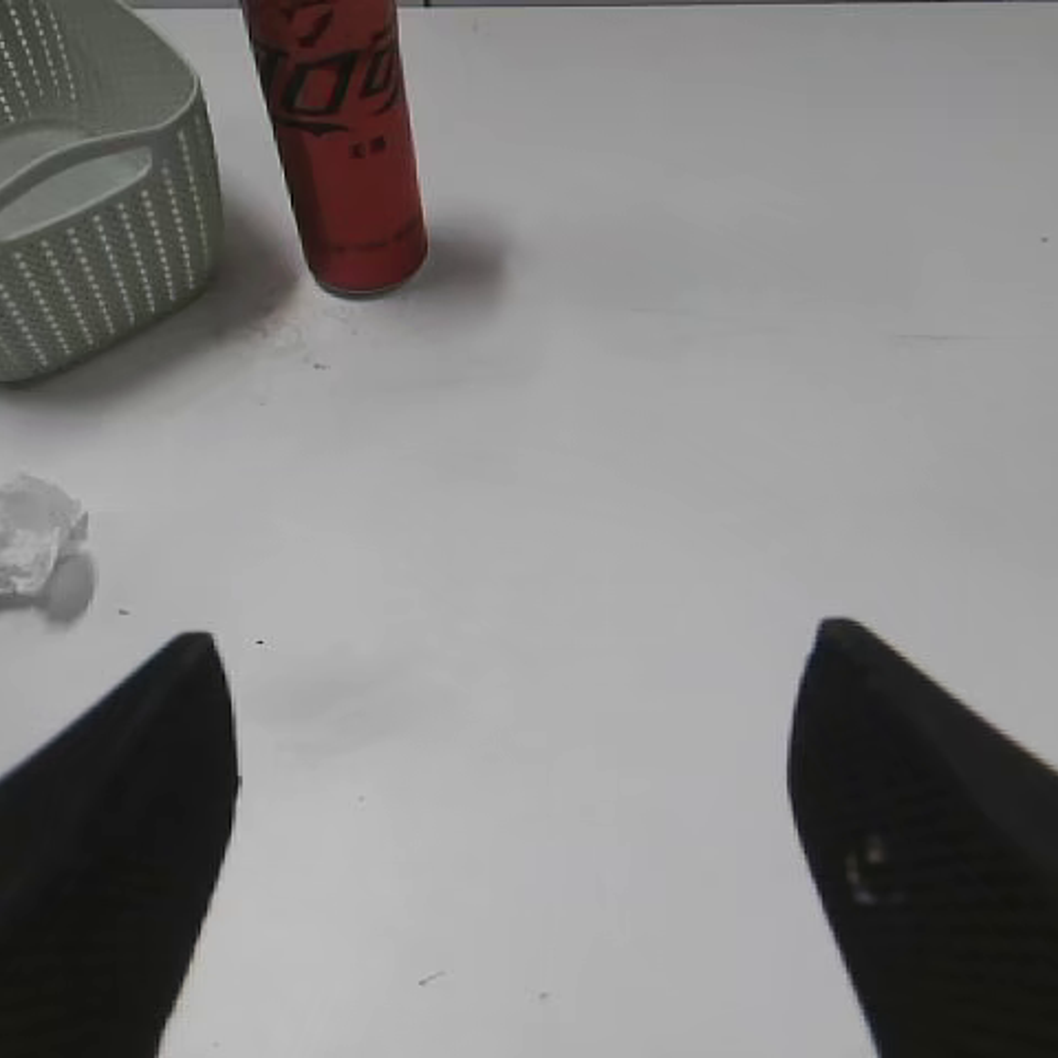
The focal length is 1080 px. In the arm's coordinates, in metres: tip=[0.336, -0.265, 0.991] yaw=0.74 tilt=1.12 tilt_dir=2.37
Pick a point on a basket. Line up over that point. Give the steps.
Basket: pixel (23, 188)
Going straight down, the gripper lands: below the image
Gap right in the image: about -0.182 m
Gap up in the image: about 0.271 m
Image right, in the arm's axes = (cos(yaw), sin(yaw)) = (cos(0.74), sin(0.74)) = (0.738, 0.674)
Image up, in the arm's axes = (-sin(yaw), cos(yaw)) = (-0.674, 0.738)
Move = gap right * image right + gap up * image up = -0.182 * (0.738, 0.674) + 0.271 * (-0.674, 0.738) = (-0.317, 0.077) m
New position = tip + move = (0.336, -0.265) + (-0.317, 0.077) = (0.019, -0.188) m
Length of the move = sqrt((-0.317)^2 + 0.077^2) = 0.326 m
Lined up before moving (within 0.02 m)? 0.326 >= 0.02, so no
